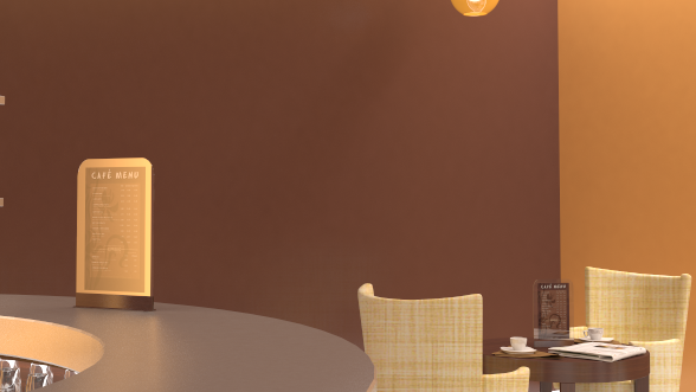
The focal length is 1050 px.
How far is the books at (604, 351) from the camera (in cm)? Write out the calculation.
Edge pixels: (554, 346), (638, 355)
True span ≈ 39.5 cm
Span in the image = √((638 − 554)² + (355 − 346)²) = 84 px
Depth = focal length × true span ÷ span in the image = 1050 × 39.5 ÷ 84 = 493.8 cm
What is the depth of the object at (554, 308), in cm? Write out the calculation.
Edge pixels: (551, 281), (551, 344)
True span ≈ 31.3 cm
Span in the image = 344 − 281 = 63 px
Depth = focal length × true span ÷ span in the image = 1050 × 31.3 ÷ 63 = 521.7 cm
